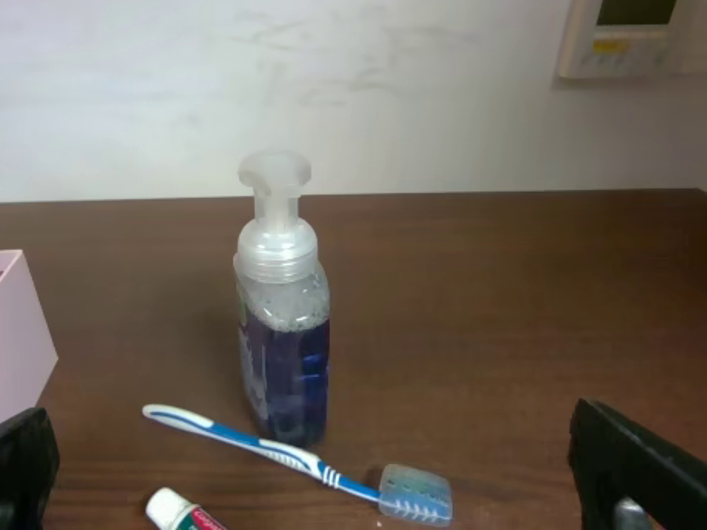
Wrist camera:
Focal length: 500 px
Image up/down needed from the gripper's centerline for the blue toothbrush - Down.
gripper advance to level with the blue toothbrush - 10.3 centimetres.
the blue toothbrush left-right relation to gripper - Right.
